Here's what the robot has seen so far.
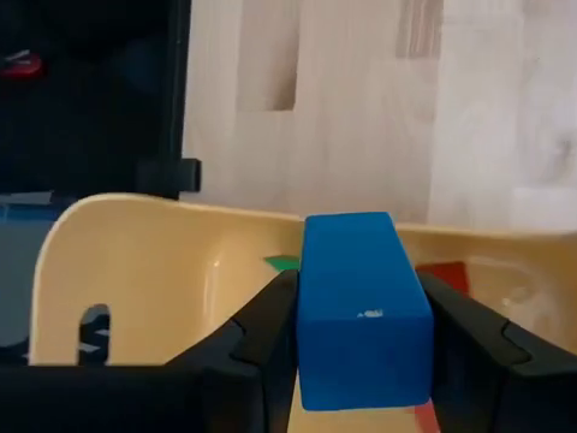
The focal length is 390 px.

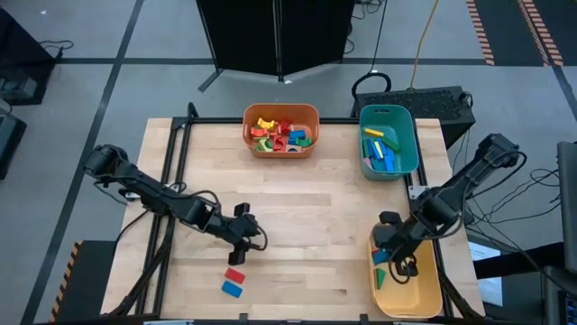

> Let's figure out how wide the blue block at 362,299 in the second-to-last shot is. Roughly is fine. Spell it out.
twenty-eight millimetres
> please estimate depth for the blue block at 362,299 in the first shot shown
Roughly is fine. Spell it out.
eighty-five millimetres
